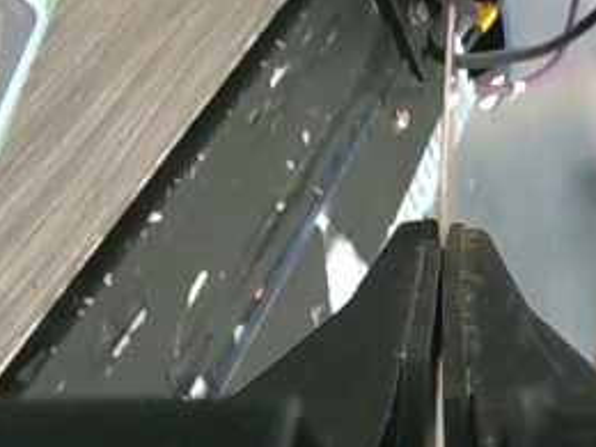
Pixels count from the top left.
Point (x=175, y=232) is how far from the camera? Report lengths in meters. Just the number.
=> 0.327
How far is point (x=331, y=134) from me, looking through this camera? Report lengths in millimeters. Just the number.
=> 413
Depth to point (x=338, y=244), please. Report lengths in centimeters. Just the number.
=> 40.7
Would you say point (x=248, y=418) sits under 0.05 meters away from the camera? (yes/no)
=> yes
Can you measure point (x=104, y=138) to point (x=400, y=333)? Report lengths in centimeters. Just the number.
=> 22.0
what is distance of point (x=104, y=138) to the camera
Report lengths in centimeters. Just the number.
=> 30.2
